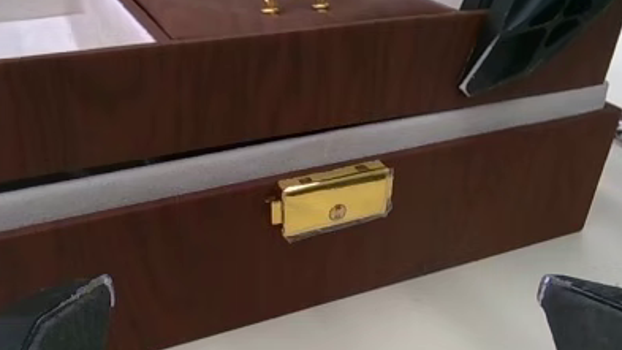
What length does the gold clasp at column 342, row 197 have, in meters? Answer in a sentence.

The true length of the gold clasp at column 342, row 197, not its pixel size, is 0.036 m.

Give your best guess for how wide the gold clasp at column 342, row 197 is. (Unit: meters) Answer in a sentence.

The gold clasp at column 342, row 197 has a width of 0.016 m.

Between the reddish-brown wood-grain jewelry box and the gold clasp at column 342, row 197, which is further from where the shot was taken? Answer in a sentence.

Between the reddish-brown wood-grain jewelry box and the gold clasp at column 342, row 197, the one that lies farther from the camera is the gold clasp.

